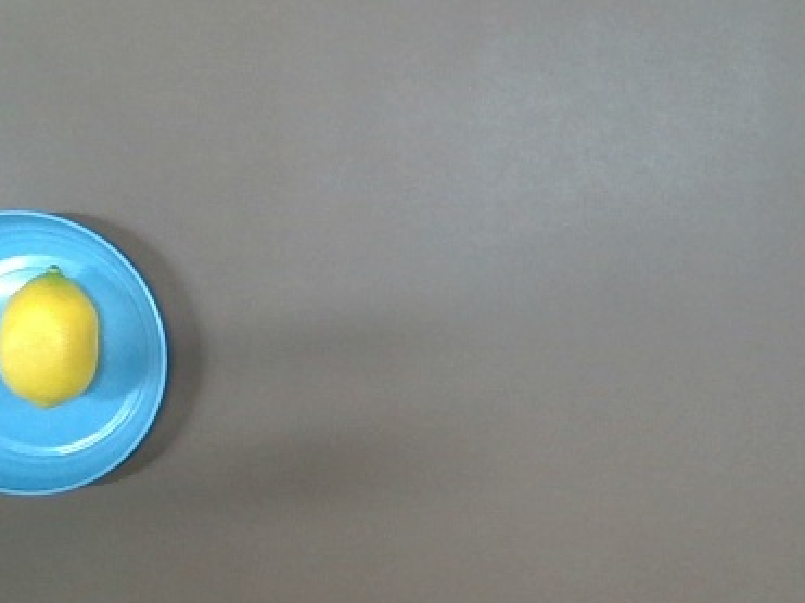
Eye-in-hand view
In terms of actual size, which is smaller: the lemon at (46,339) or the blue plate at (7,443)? the lemon
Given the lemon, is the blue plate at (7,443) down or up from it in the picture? down
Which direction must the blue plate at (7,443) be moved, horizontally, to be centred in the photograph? right
